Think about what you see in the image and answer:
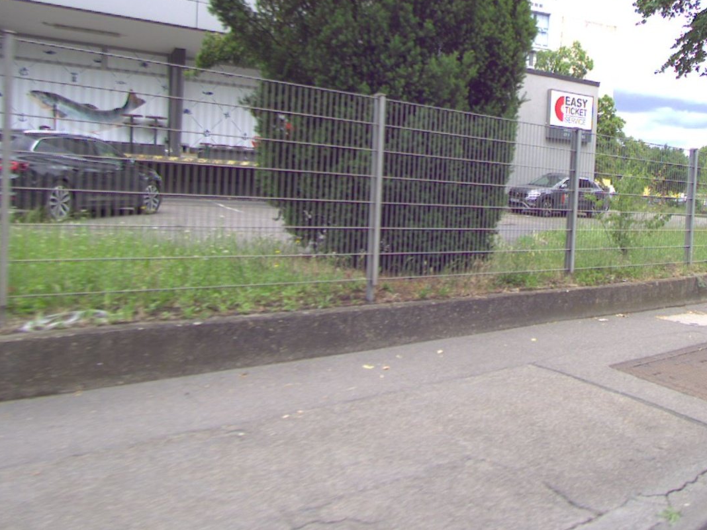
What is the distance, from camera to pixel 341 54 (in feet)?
18.7

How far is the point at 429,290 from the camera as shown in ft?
18.6

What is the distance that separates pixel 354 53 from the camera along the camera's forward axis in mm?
5647

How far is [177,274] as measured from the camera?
5151mm

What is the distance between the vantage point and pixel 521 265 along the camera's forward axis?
6639mm

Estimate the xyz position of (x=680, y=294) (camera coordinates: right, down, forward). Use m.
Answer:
(3.96, 0.35, 7.57)

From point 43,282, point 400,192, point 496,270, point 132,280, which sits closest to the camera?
point 43,282

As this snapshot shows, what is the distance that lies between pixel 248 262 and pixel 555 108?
22.6m

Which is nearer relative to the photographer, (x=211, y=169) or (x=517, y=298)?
(x=211, y=169)

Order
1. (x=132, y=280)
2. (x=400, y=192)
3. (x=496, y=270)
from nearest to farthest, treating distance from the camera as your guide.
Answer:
(x=132, y=280), (x=400, y=192), (x=496, y=270)

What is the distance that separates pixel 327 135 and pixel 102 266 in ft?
7.47

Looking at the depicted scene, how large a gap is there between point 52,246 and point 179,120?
1225mm

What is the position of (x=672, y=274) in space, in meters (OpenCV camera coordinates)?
(3.86, 0.14, 7.57)

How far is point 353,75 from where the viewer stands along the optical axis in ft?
18.7

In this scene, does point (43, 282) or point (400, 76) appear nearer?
point (43, 282)

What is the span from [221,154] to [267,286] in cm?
109

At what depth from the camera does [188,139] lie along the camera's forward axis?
14.5ft

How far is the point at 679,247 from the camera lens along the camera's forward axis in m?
8.43

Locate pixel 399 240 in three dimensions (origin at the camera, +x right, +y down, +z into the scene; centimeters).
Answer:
(42, -21, 589)

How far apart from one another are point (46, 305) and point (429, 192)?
317 centimetres

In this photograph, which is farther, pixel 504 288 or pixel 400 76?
pixel 504 288

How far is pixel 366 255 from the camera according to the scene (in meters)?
6.48

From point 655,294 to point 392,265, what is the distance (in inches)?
130
